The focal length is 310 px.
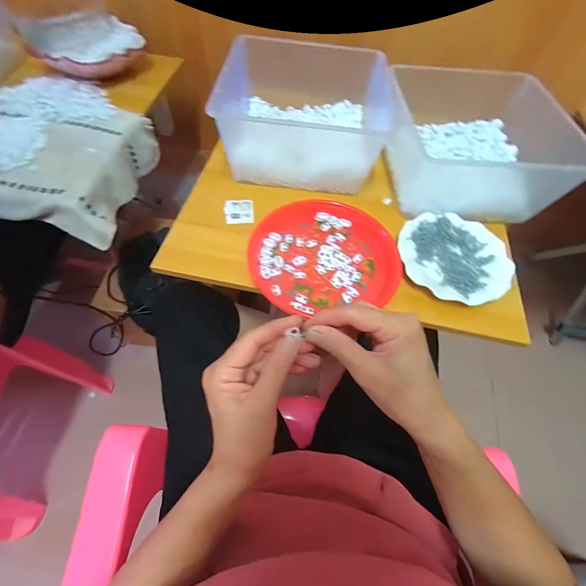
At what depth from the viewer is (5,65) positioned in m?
0.70

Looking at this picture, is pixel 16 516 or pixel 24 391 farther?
pixel 24 391

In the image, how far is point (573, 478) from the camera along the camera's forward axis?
0.93m

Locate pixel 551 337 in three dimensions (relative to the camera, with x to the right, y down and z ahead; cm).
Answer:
(85.2, 14.6, 101.7)

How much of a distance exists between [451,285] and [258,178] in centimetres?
38.9

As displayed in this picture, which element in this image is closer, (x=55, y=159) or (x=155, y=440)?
(x=155, y=440)

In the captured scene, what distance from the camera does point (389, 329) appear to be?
9.33 inches

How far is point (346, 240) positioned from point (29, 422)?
935mm

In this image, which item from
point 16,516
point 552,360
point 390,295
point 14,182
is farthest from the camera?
point 552,360

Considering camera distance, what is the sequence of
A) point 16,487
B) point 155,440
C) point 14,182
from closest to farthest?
point 155,440, point 14,182, point 16,487

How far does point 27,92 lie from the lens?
63.9cm

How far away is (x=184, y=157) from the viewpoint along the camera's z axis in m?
1.10

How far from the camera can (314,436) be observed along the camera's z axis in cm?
52.6

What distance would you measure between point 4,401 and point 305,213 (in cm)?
91.2

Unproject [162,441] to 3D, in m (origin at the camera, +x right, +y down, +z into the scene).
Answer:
(-0.179, 0.205, 0.425)

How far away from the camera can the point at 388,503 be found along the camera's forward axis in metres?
0.34

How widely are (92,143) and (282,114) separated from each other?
39.5 cm

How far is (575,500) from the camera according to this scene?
3.000 feet

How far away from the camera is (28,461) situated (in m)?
0.78

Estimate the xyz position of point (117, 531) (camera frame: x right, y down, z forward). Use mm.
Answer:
(-186, 253, 327)

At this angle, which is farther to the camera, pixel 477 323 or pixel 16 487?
pixel 16 487

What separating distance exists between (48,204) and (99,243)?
0.322 feet

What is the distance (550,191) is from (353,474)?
0.56 meters
